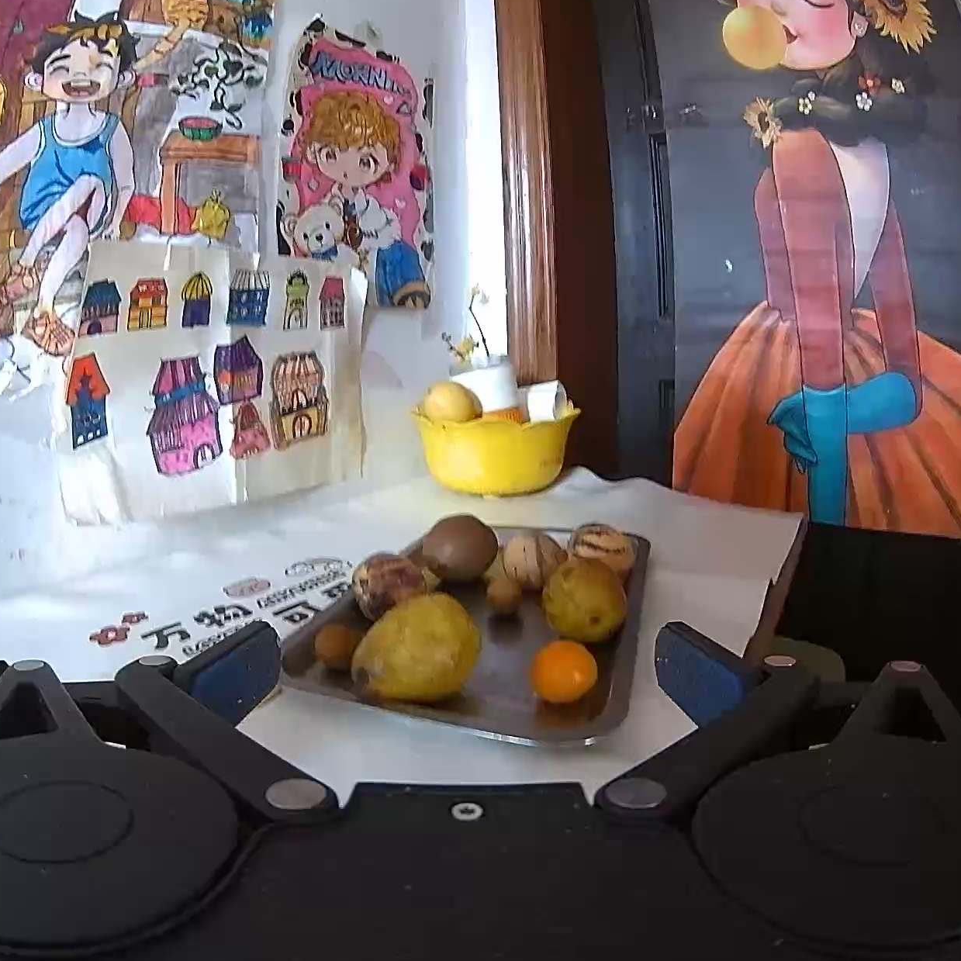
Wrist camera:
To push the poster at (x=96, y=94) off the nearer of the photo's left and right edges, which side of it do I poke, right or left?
right
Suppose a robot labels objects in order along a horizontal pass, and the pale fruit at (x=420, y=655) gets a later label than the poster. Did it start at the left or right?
left
